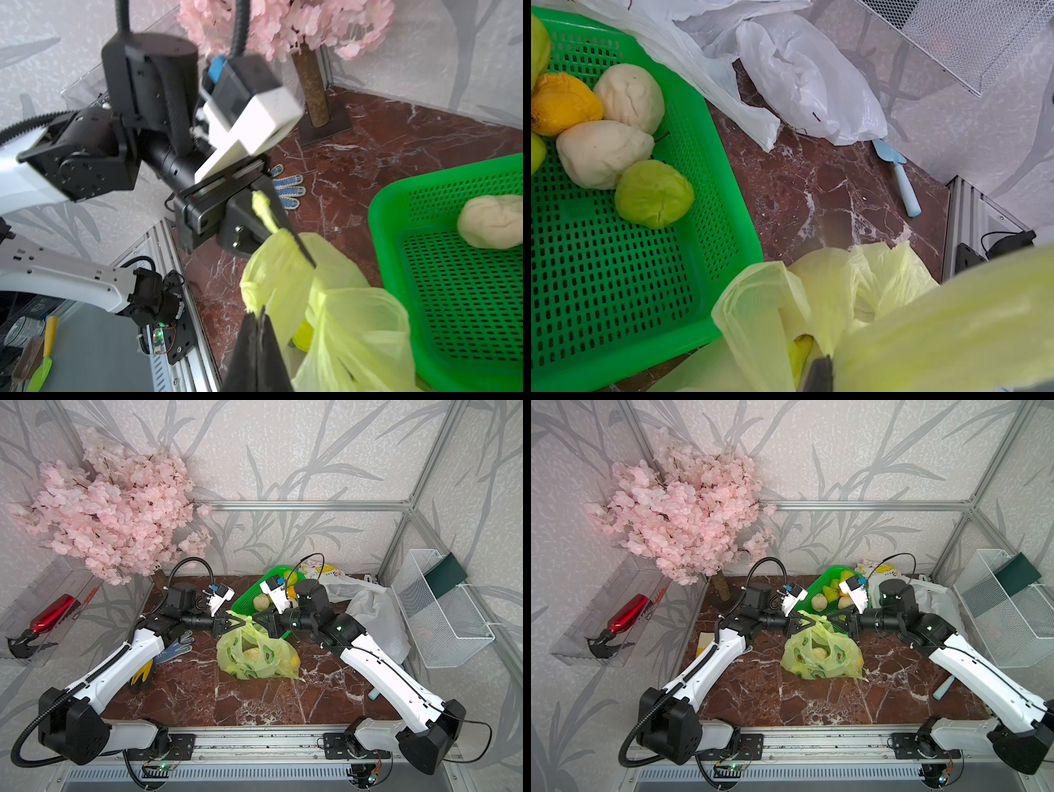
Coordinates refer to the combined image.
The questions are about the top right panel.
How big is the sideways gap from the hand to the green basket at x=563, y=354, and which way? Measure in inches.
Left 9.3 inches
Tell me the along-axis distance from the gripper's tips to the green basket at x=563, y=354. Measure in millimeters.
120 millimeters
